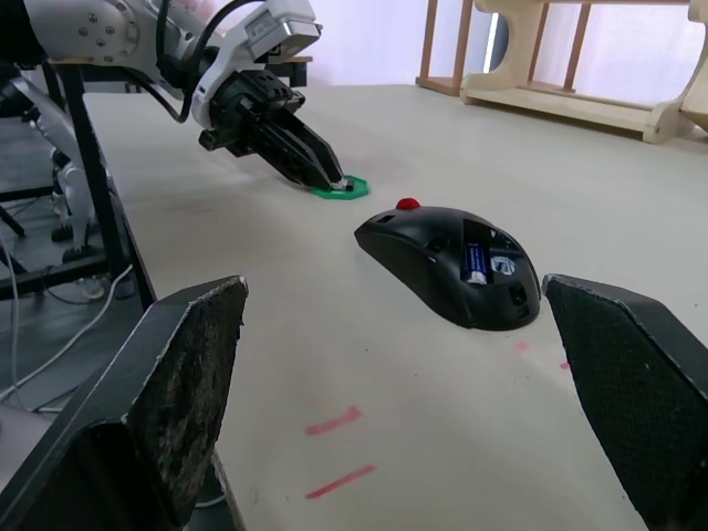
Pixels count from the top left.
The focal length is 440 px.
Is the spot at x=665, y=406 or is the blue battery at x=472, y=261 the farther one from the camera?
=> The blue battery at x=472, y=261.
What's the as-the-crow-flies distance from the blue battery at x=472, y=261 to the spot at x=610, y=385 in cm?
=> 12.9 centimetres.
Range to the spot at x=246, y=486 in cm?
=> 12.7 centimetres.
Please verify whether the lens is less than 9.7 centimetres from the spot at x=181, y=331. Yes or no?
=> Yes.
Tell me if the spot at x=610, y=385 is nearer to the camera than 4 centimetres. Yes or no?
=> No.
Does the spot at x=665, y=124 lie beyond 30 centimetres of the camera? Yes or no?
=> Yes.
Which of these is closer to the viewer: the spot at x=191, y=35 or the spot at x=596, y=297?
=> The spot at x=596, y=297.
